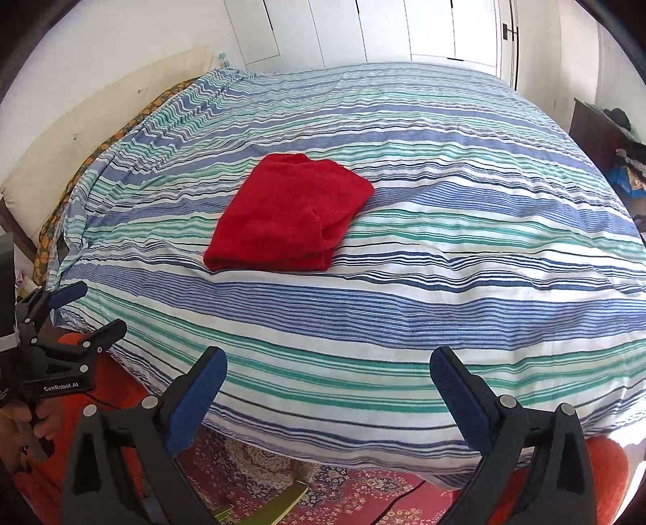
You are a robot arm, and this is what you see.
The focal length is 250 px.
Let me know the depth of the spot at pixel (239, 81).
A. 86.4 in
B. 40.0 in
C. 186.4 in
B
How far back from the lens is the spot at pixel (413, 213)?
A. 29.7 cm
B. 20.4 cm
A
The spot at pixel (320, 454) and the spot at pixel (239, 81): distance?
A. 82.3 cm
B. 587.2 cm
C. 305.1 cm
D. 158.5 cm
D
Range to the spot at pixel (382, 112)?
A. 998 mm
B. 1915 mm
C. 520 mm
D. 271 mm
C
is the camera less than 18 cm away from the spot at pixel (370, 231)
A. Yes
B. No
B
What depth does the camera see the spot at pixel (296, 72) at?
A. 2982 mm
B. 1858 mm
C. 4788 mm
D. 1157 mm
D
